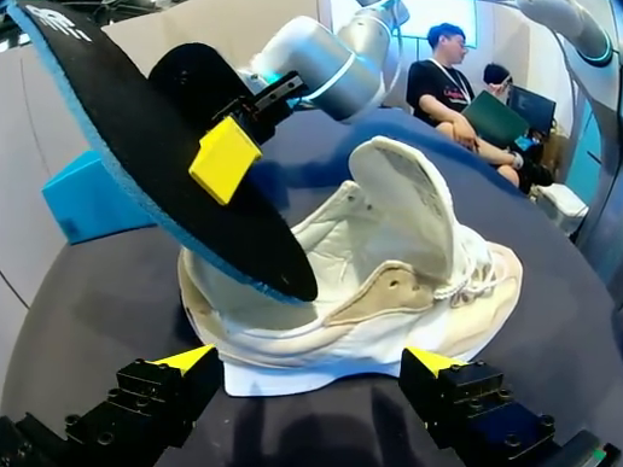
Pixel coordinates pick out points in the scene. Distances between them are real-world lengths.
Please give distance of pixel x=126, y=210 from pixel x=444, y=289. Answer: Best guess: 439 millimetres.
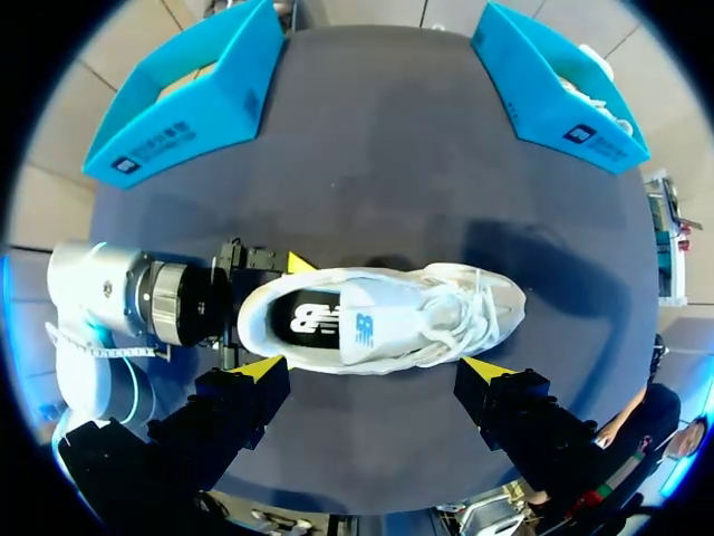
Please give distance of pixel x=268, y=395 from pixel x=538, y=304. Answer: Best guess: 344 millimetres.
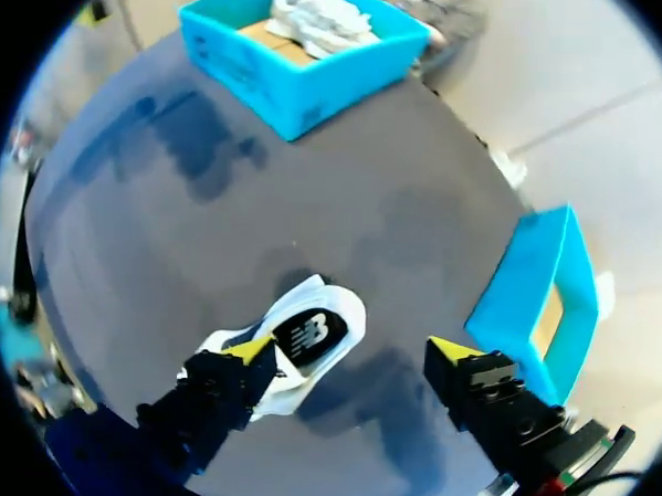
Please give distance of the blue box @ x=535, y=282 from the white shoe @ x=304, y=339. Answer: Best guess: 349 millimetres.
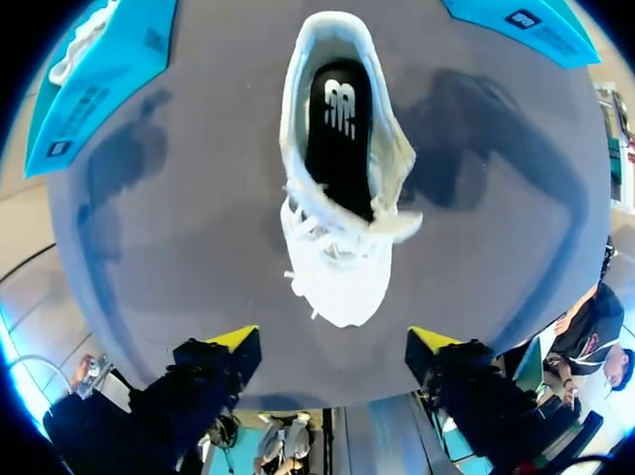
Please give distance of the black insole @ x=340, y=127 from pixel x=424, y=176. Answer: Best guess: 114 millimetres.
